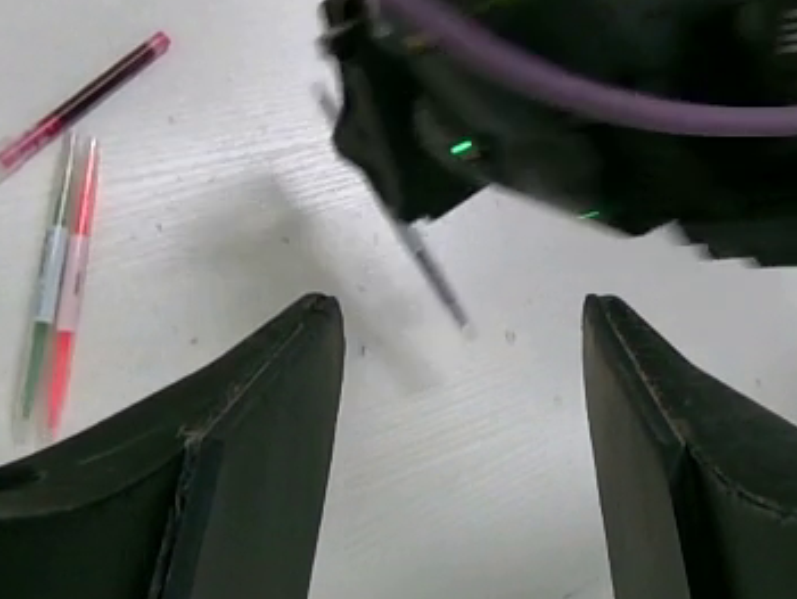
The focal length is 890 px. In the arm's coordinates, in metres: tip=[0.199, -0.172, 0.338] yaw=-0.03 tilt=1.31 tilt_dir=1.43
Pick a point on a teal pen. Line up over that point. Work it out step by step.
Teal pen: pixel (58, 235)
Spot straight below the gripper: (215, 492)
Offset right in the picture ≈ -0.090 m
Offset up in the picture ≈ 0.115 m
Picture right, in the arm's axes = (cos(yaw), sin(yaw)) = (cos(-0.03), sin(-0.03)) = (1.000, -0.030)
Picture up, in the arm's axes = (-sin(yaw), cos(yaw)) = (0.030, 1.000)
Move = offset right × picture right + offset up × picture up = -0.090 × (1.000, -0.030) + 0.115 × (0.030, 1.000) = (-0.087, 0.118) m
New position = tip + move = (0.199, -0.172) + (-0.087, 0.118) = (0.112, -0.054) m
Length of the move = √((-0.087)² + 0.118²) = 0.147 m
Lined up already (within 0.02 m)? 0.147 ≥ 0.02, so no
